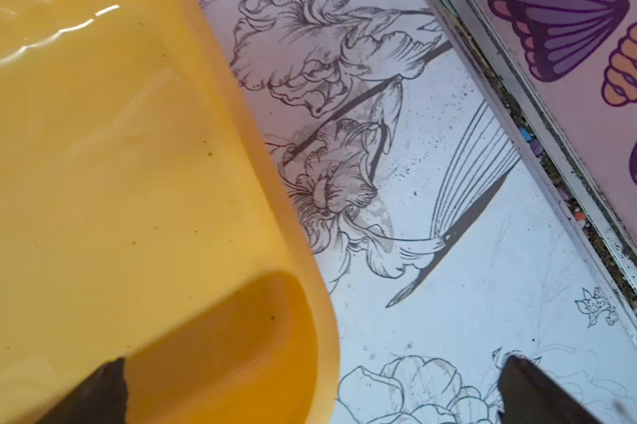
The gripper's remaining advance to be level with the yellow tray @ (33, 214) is 11 centimeters.
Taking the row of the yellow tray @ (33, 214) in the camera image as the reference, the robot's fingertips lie below it.
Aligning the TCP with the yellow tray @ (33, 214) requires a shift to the left.
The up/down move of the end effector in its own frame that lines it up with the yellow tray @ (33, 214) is 3 centimeters down.
